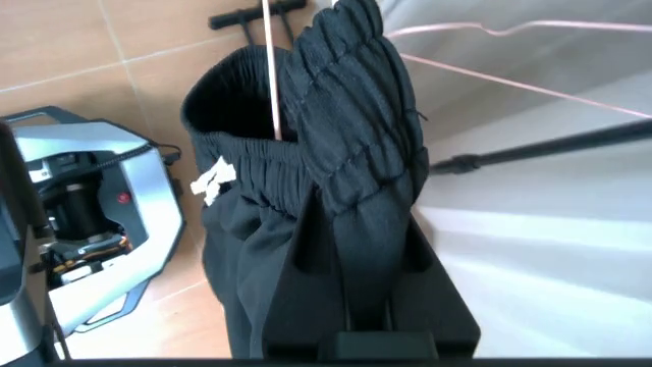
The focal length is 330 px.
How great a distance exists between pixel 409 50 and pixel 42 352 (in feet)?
3.42

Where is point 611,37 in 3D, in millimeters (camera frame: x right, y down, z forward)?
(463, -236, 519)

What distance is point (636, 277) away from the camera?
1.976ft

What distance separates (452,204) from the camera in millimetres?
1058

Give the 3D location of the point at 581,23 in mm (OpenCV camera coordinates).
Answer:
(425, -264, 532)

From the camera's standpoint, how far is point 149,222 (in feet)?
3.04

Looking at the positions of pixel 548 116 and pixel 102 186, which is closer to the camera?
pixel 548 116

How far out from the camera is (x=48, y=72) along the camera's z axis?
109.0 centimetres

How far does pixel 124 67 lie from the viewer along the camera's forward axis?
116.1 cm

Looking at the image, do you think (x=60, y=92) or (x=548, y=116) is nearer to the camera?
(x=548, y=116)

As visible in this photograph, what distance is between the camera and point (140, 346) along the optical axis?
112.8cm

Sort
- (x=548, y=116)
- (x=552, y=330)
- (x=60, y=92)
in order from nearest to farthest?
(x=548, y=116), (x=552, y=330), (x=60, y=92)

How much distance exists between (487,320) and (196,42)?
57.37 inches

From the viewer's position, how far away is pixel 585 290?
70.8cm

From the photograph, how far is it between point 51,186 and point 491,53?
3.903ft

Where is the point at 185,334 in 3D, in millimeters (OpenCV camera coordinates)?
(-494, 543, 1172)

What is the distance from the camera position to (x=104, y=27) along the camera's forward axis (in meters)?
1.15

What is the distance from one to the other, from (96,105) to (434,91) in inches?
44.50

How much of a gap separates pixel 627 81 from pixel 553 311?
1.928 ft

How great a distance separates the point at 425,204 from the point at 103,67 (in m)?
1.25

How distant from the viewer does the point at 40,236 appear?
0.41 m

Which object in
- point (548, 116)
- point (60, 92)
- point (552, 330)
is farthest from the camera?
point (60, 92)

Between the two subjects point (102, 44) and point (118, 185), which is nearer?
point (118, 185)
